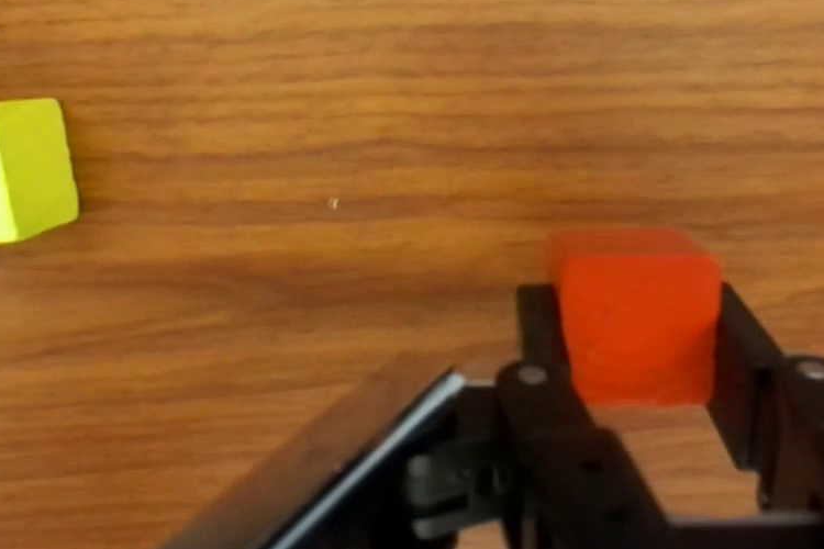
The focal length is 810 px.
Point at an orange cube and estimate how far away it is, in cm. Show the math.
Location: (638, 327)
Endpoints: (560, 317), (719, 317)
Span in pixels = 719 - 560 = 159 px
Physical span ≈ 3.0 cm
Depth = focal length × physical span / span in pixels = 810 × 3.0 / 159 = 15.3 cm
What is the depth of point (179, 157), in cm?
19.5
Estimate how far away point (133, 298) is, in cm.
20.3
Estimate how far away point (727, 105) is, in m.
0.194
